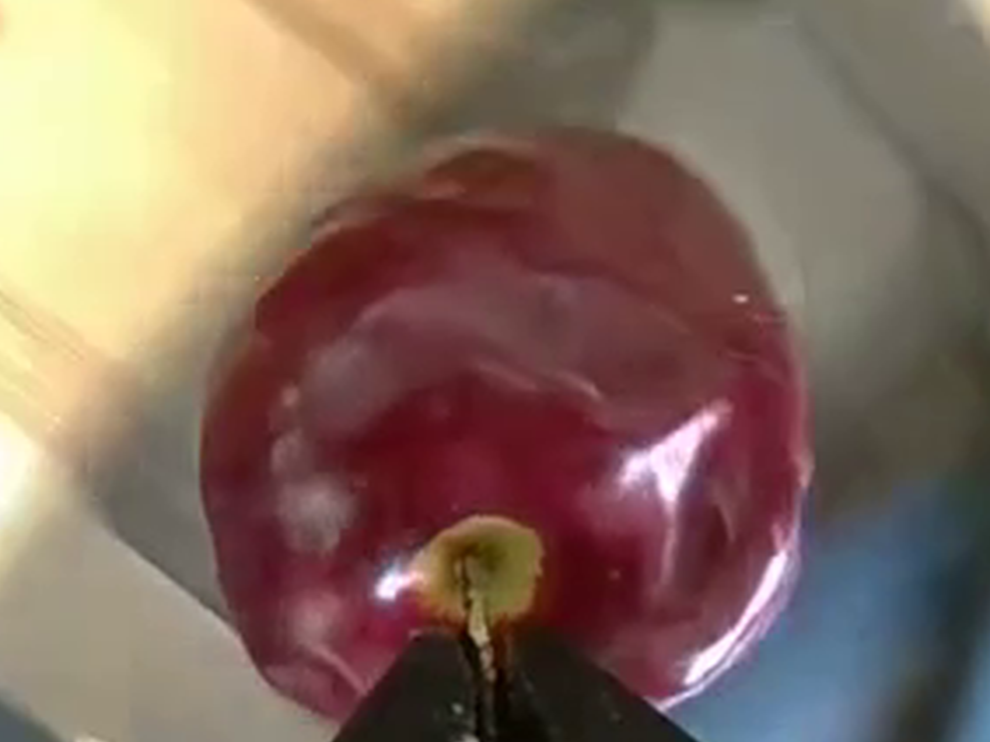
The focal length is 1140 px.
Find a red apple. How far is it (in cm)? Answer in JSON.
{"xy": [501, 418], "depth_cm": 11.7}
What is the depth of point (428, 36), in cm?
21.5
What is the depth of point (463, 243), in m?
0.125
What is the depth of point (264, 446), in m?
0.126
